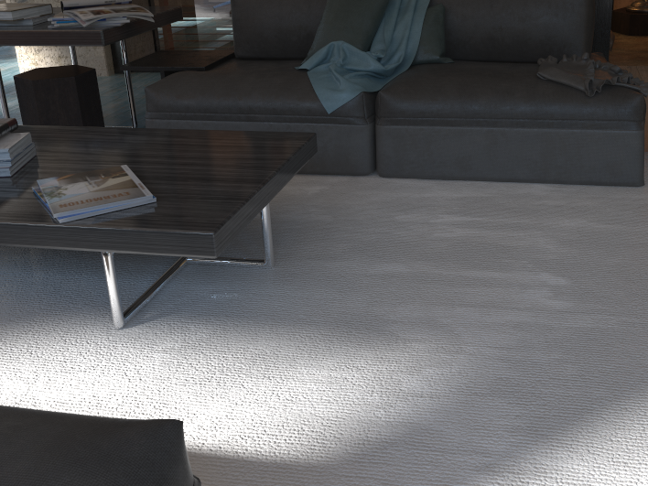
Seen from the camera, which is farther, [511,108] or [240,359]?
[511,108]

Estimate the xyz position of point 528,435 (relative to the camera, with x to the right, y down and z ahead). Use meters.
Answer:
(0.43, 0.40, 1.68)

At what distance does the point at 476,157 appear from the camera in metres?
3.11

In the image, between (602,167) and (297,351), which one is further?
(602,167)

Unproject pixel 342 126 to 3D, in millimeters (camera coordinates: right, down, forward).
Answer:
(76, -465, 3230)

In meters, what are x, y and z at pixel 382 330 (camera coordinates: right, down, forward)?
(0.15, 0.23, 2.13)

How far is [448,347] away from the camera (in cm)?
203

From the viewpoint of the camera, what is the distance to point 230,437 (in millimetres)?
1759

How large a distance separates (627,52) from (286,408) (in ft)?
23.1

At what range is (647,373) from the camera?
1.86 metres

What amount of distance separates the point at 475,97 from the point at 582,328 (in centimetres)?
125

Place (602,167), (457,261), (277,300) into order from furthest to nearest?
(602,167)
(457,261)
(277,300)

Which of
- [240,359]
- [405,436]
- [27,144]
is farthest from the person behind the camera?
[27,144]

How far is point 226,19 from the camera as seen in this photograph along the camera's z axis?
5.89 meters

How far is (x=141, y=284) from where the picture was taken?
8.08ft

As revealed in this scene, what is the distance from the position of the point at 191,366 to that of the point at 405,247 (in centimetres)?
87

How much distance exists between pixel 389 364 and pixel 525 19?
2003 mm

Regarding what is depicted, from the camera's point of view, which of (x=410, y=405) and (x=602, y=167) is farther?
(x=602, y=167)

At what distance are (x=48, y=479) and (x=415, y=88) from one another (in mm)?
2358

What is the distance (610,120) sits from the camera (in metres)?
2.93

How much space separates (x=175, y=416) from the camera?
6.04 ft

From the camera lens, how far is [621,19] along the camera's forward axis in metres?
8.71

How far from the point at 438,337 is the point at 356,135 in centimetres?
134
